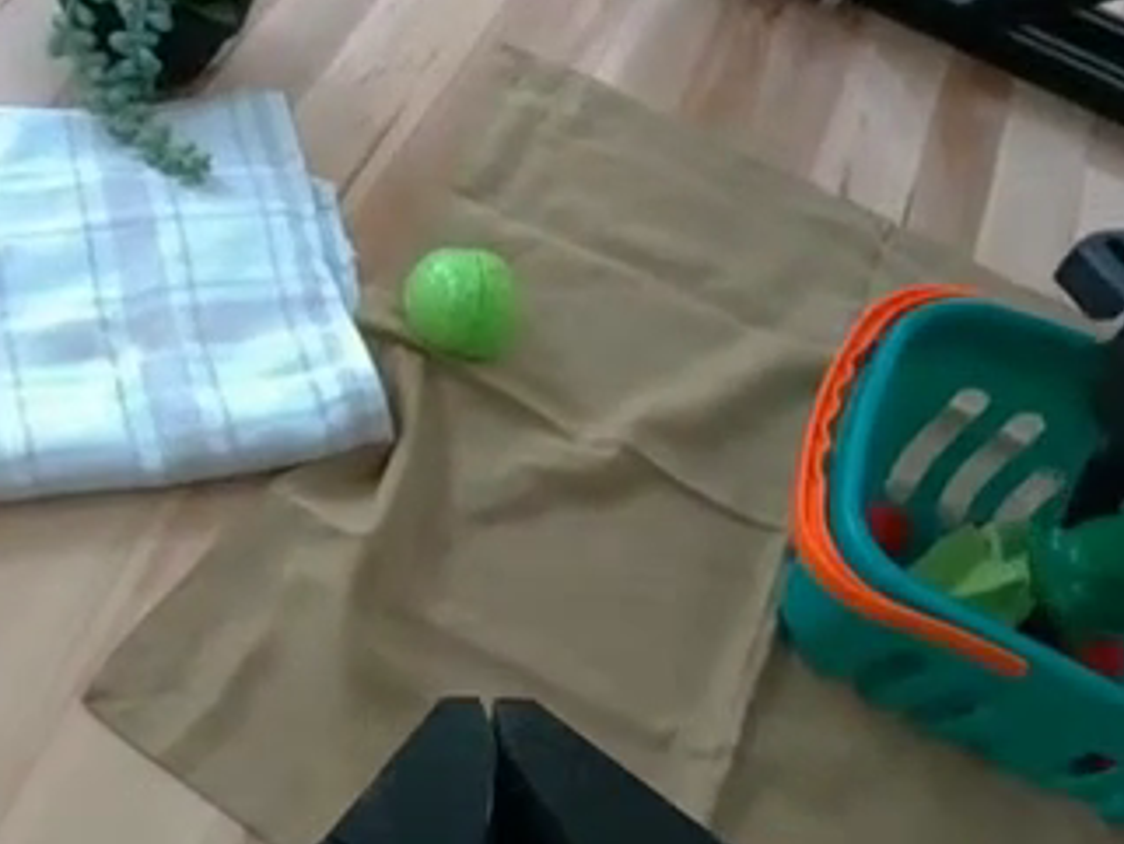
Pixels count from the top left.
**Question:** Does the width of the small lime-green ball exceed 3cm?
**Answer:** Yes.

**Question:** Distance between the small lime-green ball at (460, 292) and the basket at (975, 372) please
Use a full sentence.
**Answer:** Between the small lime-green ball at (460, 292) and the basket at (975, 372), the distance is 22.1cm.

